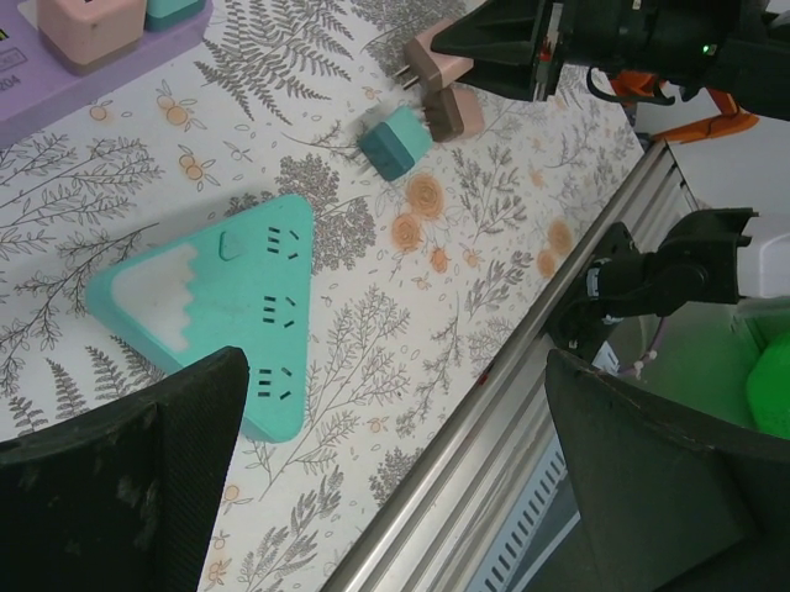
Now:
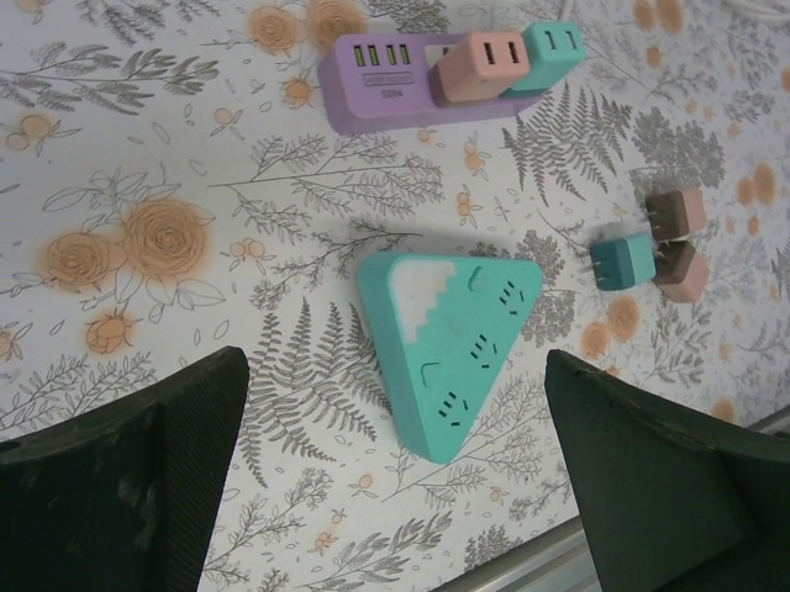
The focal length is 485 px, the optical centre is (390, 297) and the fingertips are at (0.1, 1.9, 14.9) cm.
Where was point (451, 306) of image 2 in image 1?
[211, 288]
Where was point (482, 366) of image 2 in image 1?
[285, 326]
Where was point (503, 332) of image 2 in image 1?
[291, 281]
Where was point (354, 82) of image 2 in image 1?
out of view
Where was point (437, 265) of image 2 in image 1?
[169, 256]
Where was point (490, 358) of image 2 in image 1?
[290, 313]
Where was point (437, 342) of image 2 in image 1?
[215, 331]
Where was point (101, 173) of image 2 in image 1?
out of view
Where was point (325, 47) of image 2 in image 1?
out of view
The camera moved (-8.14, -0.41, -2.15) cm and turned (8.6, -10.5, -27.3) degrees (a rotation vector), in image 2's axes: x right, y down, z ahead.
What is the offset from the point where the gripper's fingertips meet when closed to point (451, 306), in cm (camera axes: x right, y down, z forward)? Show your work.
Match in image 1: (211, 288)
Lens distortion: small
With the camera's turn undone = (211, 288) rotated by (-8.6, 10.5, 27.3) degrees = (310, 300)
Disparity in x = 310 - 451 = -141 px
Pixels from centre = 310 - 390 = -80 px
Depth = (focal length × move right - pixels from centre × move ahead) / disparity = (485 × (-8.14) - (-80) × (-2.15)) / (-141) = (-3947.9 - 172) / (-141) = -4119.9 / (-141) = 29.2 cm
Right of the camera = (x - centre x) × depth / focal length = (451 - 390) × 29.2 / 485 = 3.7 cm
Down from the camera = (y - centre y) × depth / focal length = (306 - 297) × 29.2 / 485 = 0.5 cm
Offset = (right, down, depth) - fingertips = (3.7, 0.5, 29.2) - (0.1, 1.9, 14.9) = (3.6, -1.4, 14.3) cm
Would closing now pinch that exact spot? no
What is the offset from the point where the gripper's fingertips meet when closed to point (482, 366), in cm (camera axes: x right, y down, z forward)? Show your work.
Match in image 1: (285, 326)
Lens distortion: small
With the camera's turn undone = (285, 326) rotated by (-8.6, 10.5, 27.3) degrees = (353, 365)
Disparity in x = 353 - 482 = -129 px
Pixels from centre = 353 - 390 = -37 px
Depth = (focal length × move right - pixels from centre × move ahead) / disparity = (485 × (-8.14) - (-37) × (-2.15)) / (-129) = (-3947.9 - 79.55) / (-129) = -4027.45 / (-129) = 31.2 cm
Right of the camera = (x - centre x) × depth / focal length = (482 - 390) × 31.2 / 485 = 5.9 cm
Down from the camera = (y - centre y) × depth / focal length = (366 - 297) × 31.2 / 485 = 4.4 cm
Offset = (right, down, depth) - fingertips = (5.9, 4.4, 31.2) - (0.1, 1.9, 14.9) = (5.8, 2.5, 16.3) cm
Would closing now pinch that exact spot? no
